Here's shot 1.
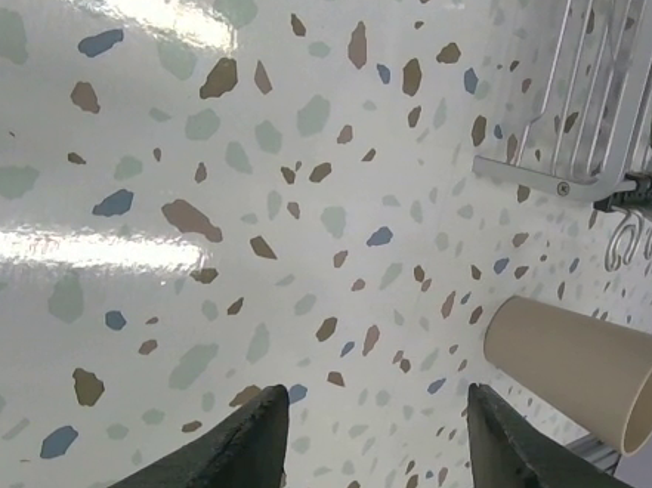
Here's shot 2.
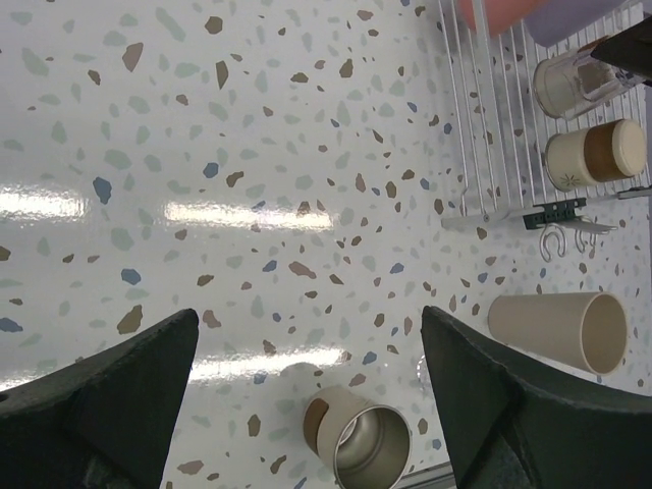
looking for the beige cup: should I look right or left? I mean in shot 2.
Right

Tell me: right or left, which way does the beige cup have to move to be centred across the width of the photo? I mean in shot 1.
Left

